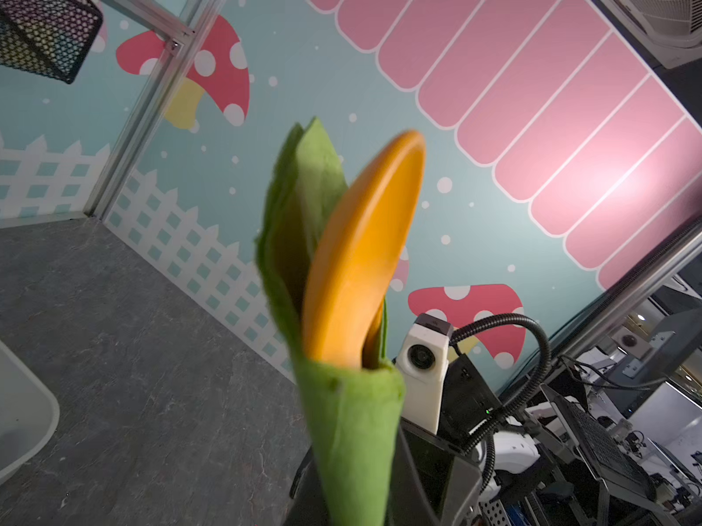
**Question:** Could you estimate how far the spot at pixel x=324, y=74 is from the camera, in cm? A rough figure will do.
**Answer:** That's 59 cm.

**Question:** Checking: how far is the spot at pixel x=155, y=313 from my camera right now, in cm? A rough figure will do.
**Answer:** About 61 cm.

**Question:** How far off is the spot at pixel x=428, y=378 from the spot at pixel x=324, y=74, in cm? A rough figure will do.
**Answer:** About 58 cm.

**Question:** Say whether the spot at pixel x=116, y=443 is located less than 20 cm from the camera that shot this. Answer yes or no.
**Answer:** no

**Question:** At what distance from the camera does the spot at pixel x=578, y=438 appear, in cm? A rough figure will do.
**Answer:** It's about 57 cm away.

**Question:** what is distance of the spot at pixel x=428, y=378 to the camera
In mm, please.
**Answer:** About 225 mm from the camera.

